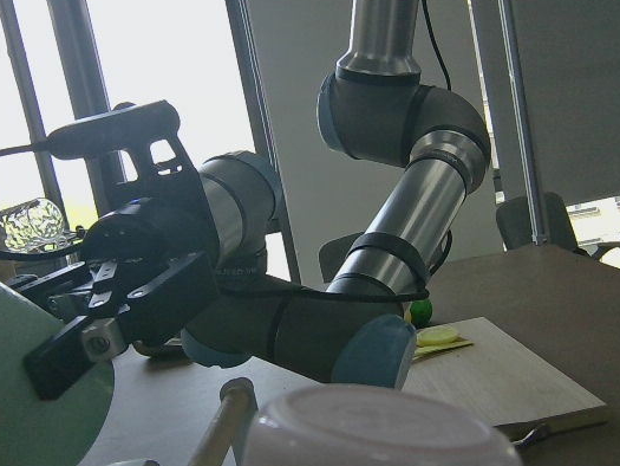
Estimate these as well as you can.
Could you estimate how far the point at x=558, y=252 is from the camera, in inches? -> 47.8 in
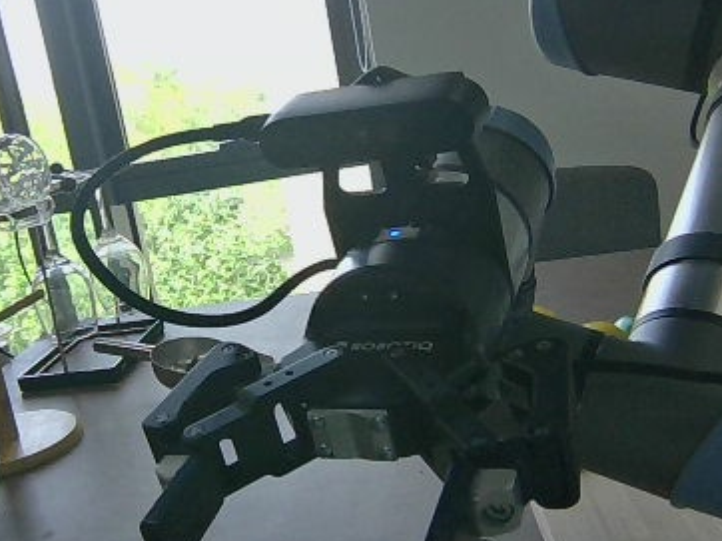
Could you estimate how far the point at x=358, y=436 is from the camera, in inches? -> 13.1 in
